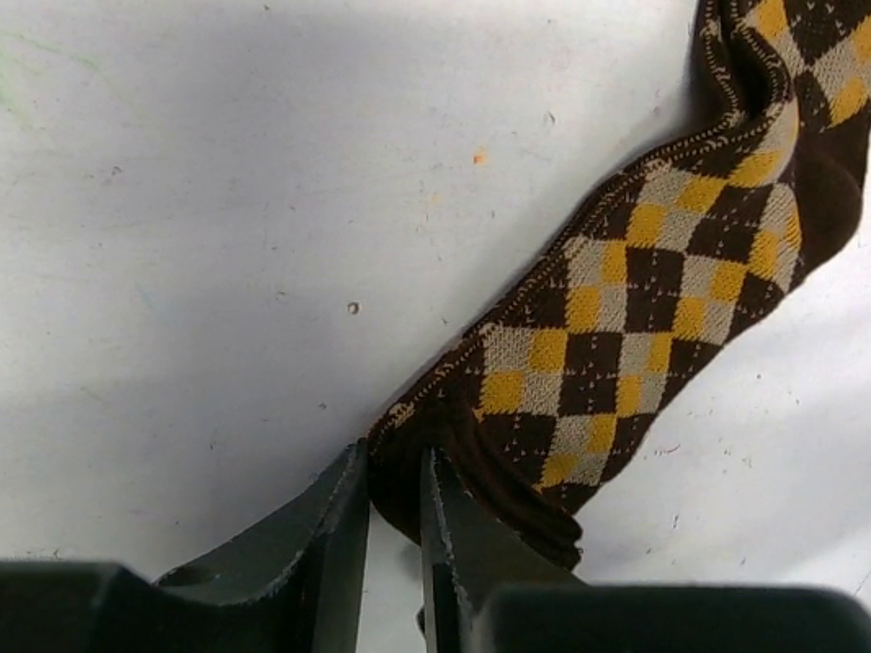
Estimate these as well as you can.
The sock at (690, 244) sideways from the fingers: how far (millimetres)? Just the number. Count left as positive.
-79
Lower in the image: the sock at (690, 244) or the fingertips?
the fingertips
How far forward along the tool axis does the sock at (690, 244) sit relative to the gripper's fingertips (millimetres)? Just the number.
58
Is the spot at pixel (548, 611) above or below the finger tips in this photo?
below
